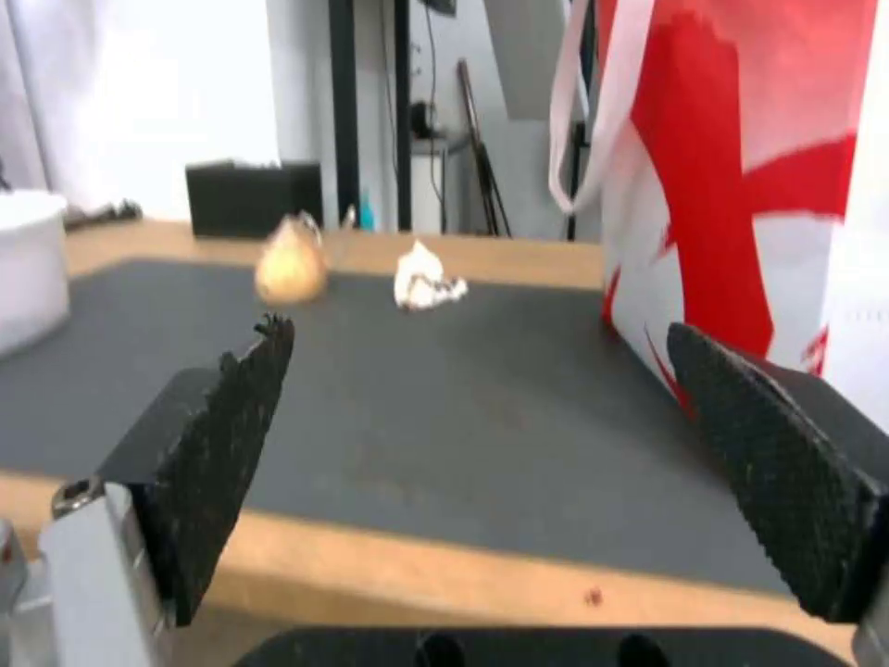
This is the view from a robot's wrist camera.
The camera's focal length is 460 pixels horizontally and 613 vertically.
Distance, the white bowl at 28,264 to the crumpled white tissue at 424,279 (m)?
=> Around 0.386 m, point to point.
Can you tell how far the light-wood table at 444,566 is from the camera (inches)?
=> I'd say 10.0 in.
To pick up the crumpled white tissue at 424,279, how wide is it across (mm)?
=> Maybe 73 mm.
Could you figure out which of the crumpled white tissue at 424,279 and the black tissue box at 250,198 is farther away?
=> Probably the black tissue box.
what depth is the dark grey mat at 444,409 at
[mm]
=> Somewhere near 373 mm.
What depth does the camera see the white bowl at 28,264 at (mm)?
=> It's roughly 419 mm from the lens.
